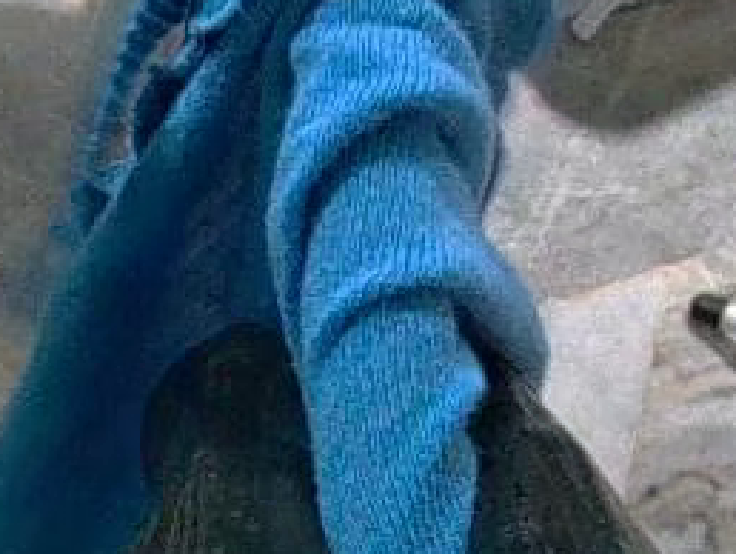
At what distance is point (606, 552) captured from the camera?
0.063 m

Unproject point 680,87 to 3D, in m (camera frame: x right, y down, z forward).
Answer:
(0.307, -0.186, 1.195)

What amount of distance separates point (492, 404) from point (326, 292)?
0.50 inches

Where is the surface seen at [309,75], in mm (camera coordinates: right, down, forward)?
(-4, -14, 81)

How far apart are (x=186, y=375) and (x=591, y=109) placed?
3.619ft

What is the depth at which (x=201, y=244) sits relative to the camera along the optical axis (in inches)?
3.70

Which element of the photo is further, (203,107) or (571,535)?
(203,107)

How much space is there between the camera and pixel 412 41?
8.1cm

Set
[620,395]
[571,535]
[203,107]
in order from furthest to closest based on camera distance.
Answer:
[620,395] → [203,107] → [571,535]

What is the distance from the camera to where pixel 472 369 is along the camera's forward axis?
0.071 metres

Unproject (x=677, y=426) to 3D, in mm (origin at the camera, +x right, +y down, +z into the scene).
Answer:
(260, 128, 998)

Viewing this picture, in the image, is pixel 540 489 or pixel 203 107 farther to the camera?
pixel 203 107

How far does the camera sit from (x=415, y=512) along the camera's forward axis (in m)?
0.065

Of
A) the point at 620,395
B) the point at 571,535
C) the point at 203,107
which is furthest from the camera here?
the point at 620,395

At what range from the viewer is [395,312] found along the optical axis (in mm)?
70

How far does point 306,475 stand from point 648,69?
3.873ft

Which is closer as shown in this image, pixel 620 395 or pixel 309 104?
pixel 309 104

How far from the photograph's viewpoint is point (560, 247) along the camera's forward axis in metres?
1.060

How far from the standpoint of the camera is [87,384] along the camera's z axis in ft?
0.328

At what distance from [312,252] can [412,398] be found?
1.3 cm

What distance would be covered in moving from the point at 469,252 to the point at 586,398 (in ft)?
3.079

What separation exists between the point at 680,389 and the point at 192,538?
3.270ft

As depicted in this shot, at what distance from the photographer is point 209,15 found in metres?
0.093
